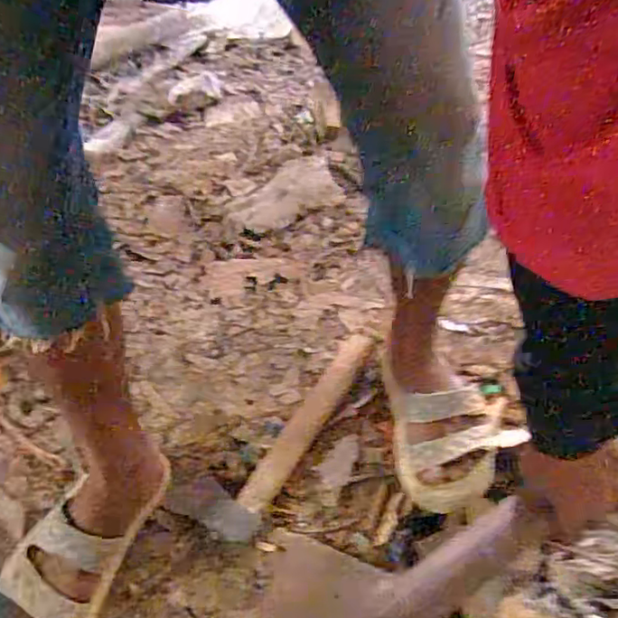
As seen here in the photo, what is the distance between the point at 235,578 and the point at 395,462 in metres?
0.237

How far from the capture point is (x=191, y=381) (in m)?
0.865

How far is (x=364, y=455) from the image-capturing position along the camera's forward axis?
2.497 ft

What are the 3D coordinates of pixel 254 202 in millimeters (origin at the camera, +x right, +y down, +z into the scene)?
(-106, -207, 1149)

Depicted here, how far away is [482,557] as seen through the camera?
691 mm

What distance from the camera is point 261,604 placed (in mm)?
643

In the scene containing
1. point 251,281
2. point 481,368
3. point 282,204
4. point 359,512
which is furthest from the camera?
point 282,204

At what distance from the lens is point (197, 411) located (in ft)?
2.717

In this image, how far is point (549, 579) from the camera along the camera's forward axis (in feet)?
2.252

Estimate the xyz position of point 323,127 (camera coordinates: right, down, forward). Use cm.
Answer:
(3.3, -42.4, 138.4)

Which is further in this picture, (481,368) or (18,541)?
(481,368)

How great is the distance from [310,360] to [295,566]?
0.973 feet

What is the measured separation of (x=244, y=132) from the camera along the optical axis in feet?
4.705

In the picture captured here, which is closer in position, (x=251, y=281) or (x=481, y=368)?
(x=481, y=368)

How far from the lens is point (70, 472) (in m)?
0.745

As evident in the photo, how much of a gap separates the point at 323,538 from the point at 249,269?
1.649 feet

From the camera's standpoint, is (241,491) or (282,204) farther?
(282,204)

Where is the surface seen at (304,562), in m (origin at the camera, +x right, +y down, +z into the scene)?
(-0.005, 0.290, 0.675)

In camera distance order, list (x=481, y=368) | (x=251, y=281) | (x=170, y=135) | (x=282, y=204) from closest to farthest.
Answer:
1. (x=481, y=368)
2. (x=251, y=281)
3. (x=282, y=204)
4. (x=170, y=135)

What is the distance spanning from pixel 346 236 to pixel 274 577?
634 millimetres

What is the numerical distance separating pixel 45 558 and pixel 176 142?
39.09 inches

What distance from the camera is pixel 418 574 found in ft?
2.191

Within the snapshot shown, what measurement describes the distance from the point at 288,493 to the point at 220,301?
378 mm
